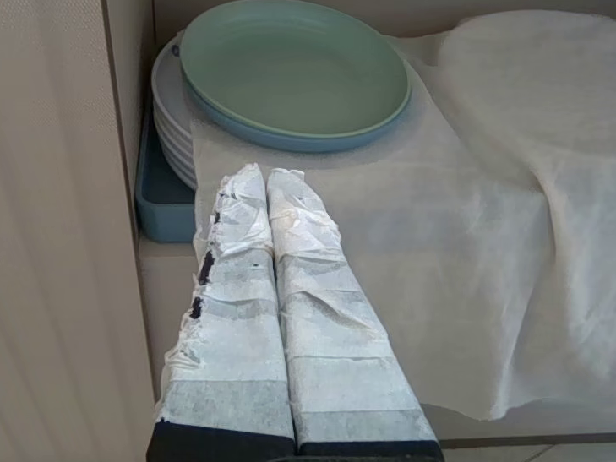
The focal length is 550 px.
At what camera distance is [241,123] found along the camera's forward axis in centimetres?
40.1

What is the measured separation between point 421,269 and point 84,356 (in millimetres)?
294

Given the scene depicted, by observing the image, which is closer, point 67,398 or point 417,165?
point 417,165

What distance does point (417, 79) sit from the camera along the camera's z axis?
1.707 feet

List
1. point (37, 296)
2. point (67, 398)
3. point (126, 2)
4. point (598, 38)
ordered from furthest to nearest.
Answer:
1. point (598, 38)
2. point (67, 398)
3. point (37, 296)
4. point (126, 2)

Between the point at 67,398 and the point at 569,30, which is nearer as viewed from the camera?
the point at 67,398

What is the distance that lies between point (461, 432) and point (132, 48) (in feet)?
2.010

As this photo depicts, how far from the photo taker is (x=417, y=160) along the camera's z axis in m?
0.444

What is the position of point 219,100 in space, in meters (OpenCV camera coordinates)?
(-0.071, -0.104, 0.429)

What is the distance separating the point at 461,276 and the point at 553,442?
0.451 meters

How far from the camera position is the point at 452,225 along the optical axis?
0.439 metres

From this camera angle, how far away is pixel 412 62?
548 millimetres

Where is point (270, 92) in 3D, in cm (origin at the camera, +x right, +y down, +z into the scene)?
(-3.2, -11.6, 45.6)

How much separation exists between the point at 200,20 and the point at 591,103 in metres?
0.351

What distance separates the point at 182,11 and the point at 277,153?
0.322m

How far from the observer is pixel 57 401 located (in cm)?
51.3

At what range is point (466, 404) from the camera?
0.579 m

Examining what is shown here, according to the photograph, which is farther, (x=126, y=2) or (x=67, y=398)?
(x=67, y=398)

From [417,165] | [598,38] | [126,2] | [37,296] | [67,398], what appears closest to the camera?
[126,2]

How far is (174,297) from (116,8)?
0.238 metres

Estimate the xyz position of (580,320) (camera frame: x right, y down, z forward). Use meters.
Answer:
(0.232, 0.077, 0.517)

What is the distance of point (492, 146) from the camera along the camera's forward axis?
47.3cm

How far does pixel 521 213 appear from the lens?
0.451 m
